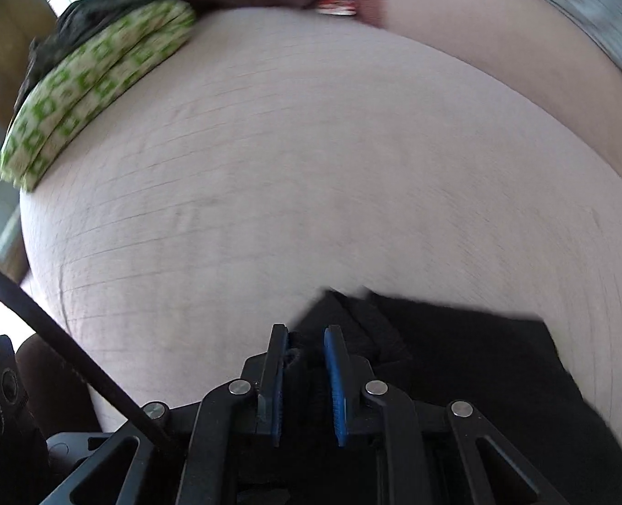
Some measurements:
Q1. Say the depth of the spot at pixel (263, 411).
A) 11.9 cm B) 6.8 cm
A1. B

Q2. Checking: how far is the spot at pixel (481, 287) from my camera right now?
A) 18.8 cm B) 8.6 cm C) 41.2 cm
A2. A

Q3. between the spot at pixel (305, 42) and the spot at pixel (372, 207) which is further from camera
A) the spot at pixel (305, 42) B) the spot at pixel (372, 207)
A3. A

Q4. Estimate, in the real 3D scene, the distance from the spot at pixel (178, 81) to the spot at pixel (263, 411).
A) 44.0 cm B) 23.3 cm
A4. A

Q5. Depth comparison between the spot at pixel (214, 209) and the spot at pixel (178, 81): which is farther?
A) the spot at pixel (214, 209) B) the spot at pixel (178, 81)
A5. B

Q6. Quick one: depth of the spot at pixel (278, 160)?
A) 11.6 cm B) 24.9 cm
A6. B

